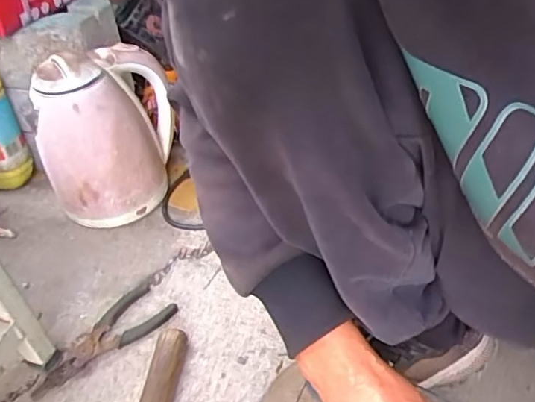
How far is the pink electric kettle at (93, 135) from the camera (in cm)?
73.9
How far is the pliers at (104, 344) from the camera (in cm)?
61.1
